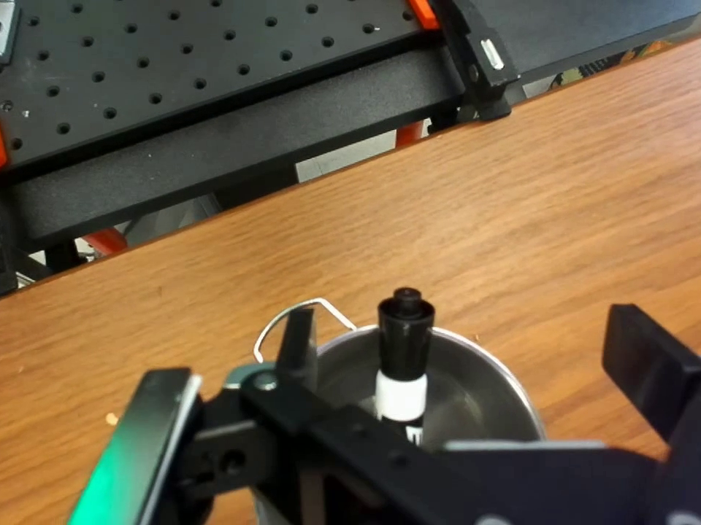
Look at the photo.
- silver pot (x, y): 487,408
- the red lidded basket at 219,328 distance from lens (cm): Not in the image.
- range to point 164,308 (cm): 26
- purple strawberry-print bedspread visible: False.
